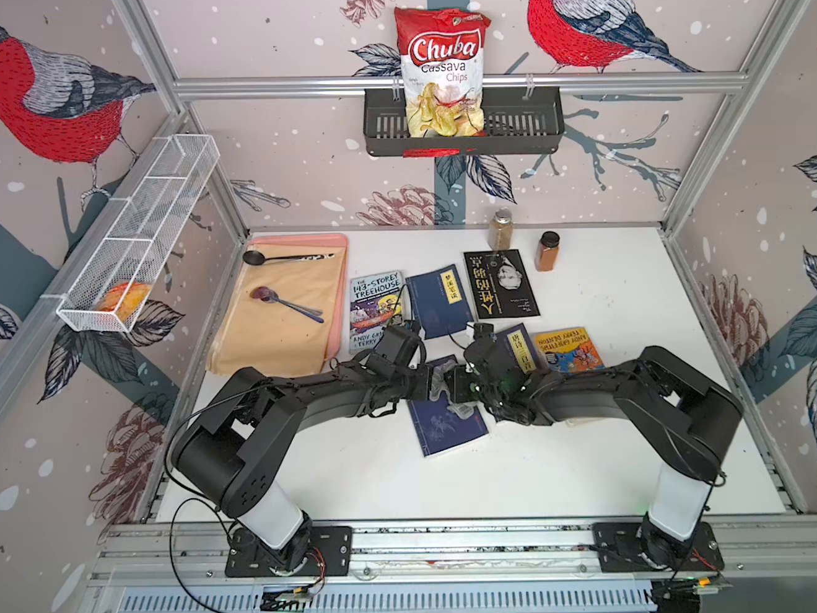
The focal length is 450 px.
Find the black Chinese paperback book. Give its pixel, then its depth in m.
(501, 287), 1.085 m
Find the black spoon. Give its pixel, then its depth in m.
(253, 257), 1.153 m
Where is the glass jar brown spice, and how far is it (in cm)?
(502, 225), 111.9 cm
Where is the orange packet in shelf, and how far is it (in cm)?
(131, 297), 68.8 cm
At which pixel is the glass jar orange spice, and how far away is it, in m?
(547, 251), 1.083 m
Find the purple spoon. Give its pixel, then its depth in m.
(263, 293), 1.090 m
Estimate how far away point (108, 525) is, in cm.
77.2
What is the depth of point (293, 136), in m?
1.076
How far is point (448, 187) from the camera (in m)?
1.203
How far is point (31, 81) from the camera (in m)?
0.649
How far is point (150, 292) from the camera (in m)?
0.708
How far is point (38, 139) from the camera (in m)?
0.657
